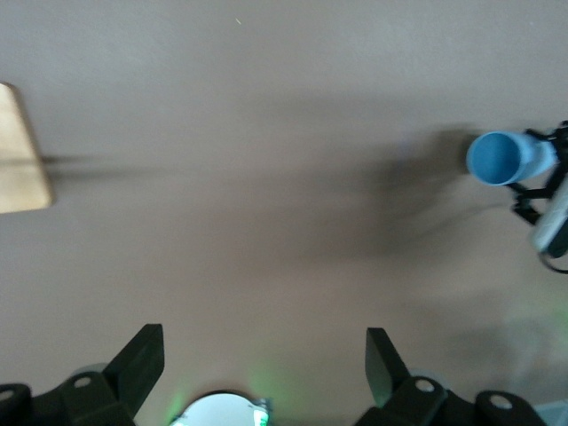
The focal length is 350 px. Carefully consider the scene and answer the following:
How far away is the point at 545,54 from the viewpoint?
53.3cm

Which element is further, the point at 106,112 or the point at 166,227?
the point at 166,227

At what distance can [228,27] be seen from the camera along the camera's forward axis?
0.435m

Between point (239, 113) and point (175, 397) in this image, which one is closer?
point (239, 113)

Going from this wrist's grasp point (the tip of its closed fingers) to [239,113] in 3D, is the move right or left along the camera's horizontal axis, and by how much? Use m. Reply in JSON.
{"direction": "left", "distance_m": 0.056}

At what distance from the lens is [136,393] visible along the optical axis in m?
0.124

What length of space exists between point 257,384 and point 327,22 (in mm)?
638

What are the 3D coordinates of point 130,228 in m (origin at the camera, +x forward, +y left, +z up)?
(0.507, 0.232, -0.017)

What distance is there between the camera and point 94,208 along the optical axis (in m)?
0.486

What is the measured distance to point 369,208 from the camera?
0.573 m

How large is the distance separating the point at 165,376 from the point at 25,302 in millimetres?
261

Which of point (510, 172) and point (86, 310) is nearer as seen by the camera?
point (510, 172)

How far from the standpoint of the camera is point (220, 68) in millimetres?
451

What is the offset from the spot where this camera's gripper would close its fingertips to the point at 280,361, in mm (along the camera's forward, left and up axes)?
(497, 3, -217)

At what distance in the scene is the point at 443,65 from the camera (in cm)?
50.7

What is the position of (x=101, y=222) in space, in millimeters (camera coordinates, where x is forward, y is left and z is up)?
(495, 268, -8)

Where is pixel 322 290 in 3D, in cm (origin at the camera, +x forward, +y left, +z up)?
(61.8, -6.4, -13.2)

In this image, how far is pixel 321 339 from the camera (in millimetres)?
661

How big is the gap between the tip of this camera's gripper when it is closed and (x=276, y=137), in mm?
379

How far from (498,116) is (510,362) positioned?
1.948ft

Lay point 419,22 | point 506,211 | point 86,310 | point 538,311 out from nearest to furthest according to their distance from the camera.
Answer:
point 419,22 < point 86,310 < point 506,211 < point 538,311

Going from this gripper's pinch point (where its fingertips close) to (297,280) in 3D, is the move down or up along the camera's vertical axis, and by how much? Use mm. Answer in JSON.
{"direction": "down", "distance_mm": 48}

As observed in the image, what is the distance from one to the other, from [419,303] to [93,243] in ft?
1.929

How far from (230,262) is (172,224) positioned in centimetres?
11.0

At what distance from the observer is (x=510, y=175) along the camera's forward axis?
0.481 meters

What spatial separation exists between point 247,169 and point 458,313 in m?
0.534

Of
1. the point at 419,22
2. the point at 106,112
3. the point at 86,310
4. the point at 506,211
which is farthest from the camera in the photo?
the point at 506,211
